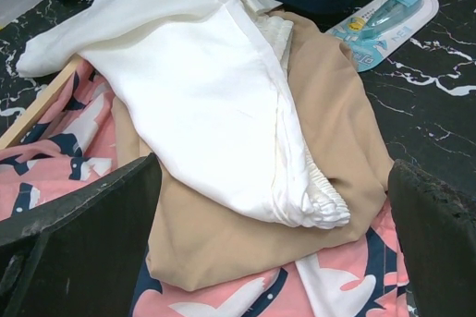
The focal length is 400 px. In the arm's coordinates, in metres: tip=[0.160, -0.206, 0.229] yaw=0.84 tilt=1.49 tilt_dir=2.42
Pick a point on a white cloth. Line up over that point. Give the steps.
White cloth: pixel (165, 35)
Going straight down, the gripper lands at: (310, 286)
Error right in the picture ≈ -0.137 m
Error up in the picture ≈ 0.245 m
Picture right, in the arm's axes = (cos(yaw), sin(yaw)) = (cos(0.84), sin(0.84)) = (0.667, 0.745)
Picture up, in the arm's axes = (-sin(yaw), cos(yaw)) = (-0.745, 0.667)
Move = error right × picture right + error up × picture up = -0.137 × (0.667, 0.745) + 0.245 × (-0.745, 0.667) = (-0.274, 0.061) m
Target = tip + move = (0.160, -0.206) + (-0.274, 0.061) = (-0.114, -0.145) m
Distance to move = √((-0.274)² + 0.061²) = 0.281 m
Already lined up (within 0.02 m)? 0.281 ≥ 0.02, so no
